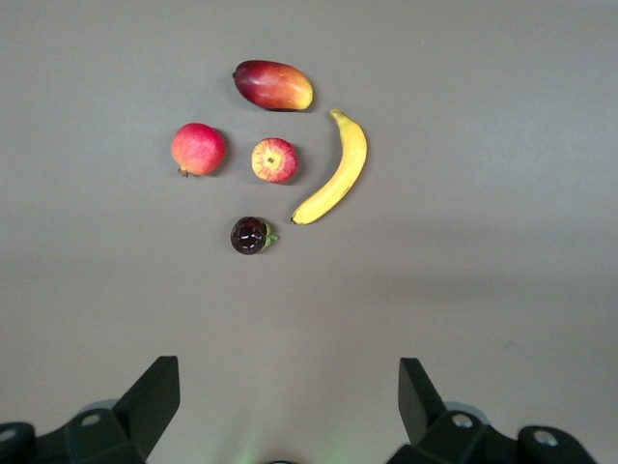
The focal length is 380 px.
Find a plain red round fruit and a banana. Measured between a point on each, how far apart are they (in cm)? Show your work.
Plain red round fruit: at (198, 147), depth ~ 56.0 cm
Banana: at (333, 190), depth ~ 58.2 cm
Difference across the image ~ 21.3 cm
Depth difference = 58.2 - 56.0 = 2.2 cm
Straight-line distance = sqrt(difference across the image**2 + depth difference**2) = sqrt(21.3**2 + 2.2**2) = 21.4 cm
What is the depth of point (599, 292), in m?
0.629
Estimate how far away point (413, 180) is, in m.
0.614
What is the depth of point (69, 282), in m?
0.670
